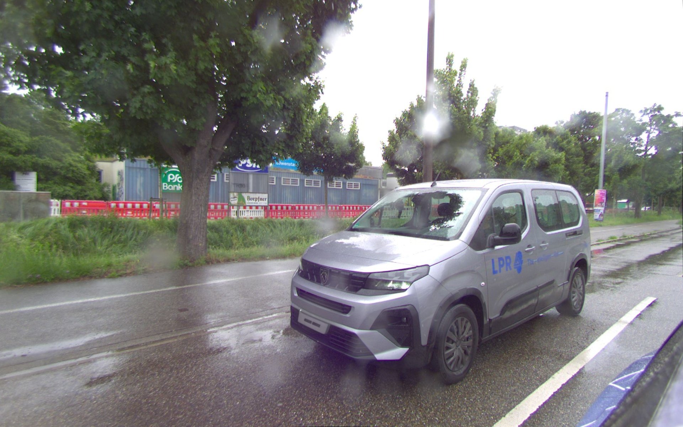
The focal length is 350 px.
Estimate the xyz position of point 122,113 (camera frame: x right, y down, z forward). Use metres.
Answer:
(-3.87, -1.67, 6.37)

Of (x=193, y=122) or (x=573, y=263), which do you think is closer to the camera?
(x=573, y=263)

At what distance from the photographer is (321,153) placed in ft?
62.3

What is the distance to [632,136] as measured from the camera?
42.3 metres

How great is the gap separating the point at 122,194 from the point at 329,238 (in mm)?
28303

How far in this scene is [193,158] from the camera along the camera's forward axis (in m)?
7.65

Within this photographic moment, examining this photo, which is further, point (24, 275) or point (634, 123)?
point (634, 123)

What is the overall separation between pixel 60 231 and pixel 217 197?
20738 millimetres

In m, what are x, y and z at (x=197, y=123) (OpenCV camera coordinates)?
(-2.77, -1.64, 7.04)

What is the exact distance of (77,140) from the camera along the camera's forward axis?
297 inches

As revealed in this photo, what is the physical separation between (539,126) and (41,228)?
43.1m

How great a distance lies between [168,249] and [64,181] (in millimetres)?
24880

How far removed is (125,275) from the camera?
6601 mm

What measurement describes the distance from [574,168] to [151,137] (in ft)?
145

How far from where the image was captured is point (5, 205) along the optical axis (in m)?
12.1

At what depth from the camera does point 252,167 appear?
57.4 ft

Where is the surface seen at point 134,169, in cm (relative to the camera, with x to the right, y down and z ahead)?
(-1579, -303, 2758)

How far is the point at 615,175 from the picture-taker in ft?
111

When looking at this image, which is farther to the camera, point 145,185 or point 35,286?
point 145,185

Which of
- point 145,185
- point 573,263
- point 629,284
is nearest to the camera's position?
point 573,263

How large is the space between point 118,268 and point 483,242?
677 cm

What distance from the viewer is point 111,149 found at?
804 cm

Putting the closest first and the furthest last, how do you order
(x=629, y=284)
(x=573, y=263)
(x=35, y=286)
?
(x=573, y=263), (x=35, y=286), (x=629, y=284)
